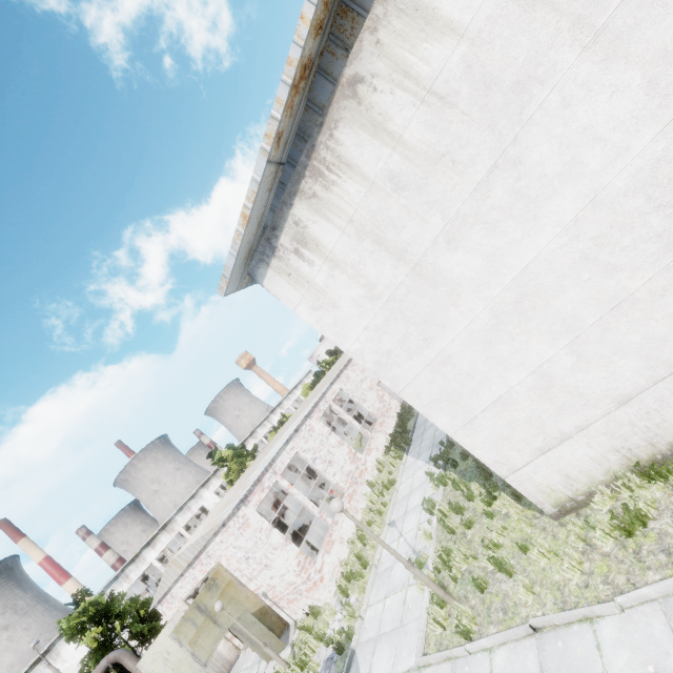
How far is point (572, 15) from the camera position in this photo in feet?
13.3

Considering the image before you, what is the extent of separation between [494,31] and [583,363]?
490 cm

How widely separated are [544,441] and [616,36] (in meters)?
5.88

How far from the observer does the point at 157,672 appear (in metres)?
15.8

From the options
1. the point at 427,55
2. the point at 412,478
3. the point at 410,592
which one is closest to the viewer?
the point at 427,55

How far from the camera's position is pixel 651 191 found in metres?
4.38

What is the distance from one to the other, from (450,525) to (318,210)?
870cm

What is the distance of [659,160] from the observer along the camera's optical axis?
13.9ft

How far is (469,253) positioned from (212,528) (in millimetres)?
13812

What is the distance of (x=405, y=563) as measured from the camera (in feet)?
24.3

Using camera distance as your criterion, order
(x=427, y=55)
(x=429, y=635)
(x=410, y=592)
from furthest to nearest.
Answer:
(x=410, y=592), (x=429, y=635), (x=427, y=55)

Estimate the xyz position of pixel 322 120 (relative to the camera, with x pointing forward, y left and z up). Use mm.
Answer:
(5492, 232, 3527)

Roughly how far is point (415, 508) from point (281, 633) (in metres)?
8.49

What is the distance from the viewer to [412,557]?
999 cm

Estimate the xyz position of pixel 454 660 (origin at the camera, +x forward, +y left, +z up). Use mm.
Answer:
(6453, -2269, -6221)

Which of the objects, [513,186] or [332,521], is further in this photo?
[332,521]

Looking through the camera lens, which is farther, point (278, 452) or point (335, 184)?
point (278, 452)

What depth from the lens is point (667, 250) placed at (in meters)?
4.54

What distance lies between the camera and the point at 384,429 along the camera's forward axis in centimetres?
2130

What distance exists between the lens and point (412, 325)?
6219mm

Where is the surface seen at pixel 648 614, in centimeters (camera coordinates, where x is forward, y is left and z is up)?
(446, -413, -368)

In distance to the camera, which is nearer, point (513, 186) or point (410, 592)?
point (513, 186)

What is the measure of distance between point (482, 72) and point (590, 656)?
8.18 m
